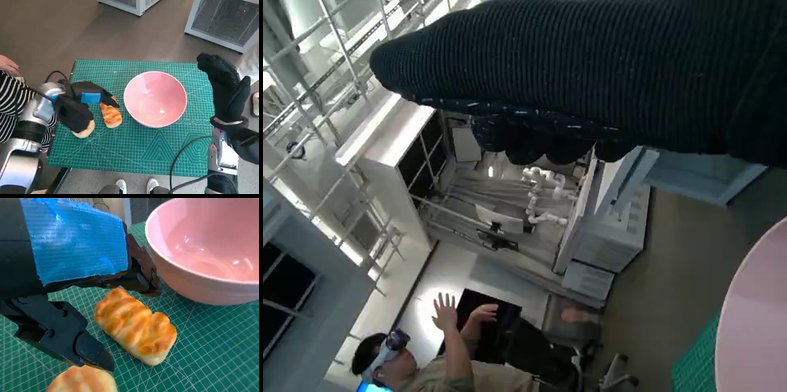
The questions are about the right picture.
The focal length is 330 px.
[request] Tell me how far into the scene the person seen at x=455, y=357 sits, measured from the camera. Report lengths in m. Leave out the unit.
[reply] 1.144
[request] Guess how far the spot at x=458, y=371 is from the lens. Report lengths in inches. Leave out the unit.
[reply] 44.3
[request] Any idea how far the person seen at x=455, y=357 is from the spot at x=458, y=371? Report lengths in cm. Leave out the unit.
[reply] 4.9
